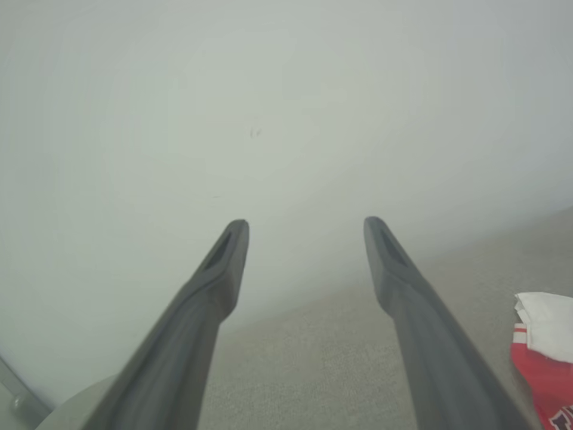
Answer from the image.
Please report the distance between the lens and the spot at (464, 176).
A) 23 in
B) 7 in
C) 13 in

A)

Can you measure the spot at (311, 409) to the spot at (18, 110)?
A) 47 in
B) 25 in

B)

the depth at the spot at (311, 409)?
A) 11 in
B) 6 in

A)

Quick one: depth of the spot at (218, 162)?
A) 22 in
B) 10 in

A)

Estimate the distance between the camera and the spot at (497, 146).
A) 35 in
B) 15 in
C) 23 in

C)

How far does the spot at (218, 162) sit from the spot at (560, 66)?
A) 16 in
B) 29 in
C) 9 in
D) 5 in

B)

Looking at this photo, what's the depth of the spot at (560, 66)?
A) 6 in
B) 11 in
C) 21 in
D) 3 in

C)

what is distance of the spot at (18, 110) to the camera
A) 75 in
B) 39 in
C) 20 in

C)

